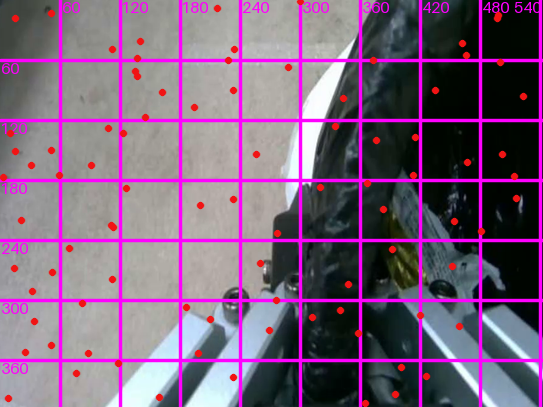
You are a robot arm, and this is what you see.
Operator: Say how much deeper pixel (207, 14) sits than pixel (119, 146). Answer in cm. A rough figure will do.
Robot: 9 cm.
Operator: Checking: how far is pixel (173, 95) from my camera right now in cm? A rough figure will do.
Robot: About 59 cm from the camera.
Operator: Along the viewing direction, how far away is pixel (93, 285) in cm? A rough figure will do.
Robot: That's 48 cm.
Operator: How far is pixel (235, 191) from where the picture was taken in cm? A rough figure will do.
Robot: Roughly 51 cm.
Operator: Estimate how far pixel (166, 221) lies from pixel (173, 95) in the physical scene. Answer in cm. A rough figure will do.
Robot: About 20 cm apart.
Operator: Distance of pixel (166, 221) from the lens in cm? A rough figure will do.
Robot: Estimated at 51 cm.
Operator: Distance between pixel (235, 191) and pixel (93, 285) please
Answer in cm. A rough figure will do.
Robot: They're about 26 cm apart.
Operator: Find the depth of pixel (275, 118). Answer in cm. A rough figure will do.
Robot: Around 54 cm.
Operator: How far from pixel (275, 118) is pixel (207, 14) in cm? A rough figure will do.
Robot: I'd say 27 cm.
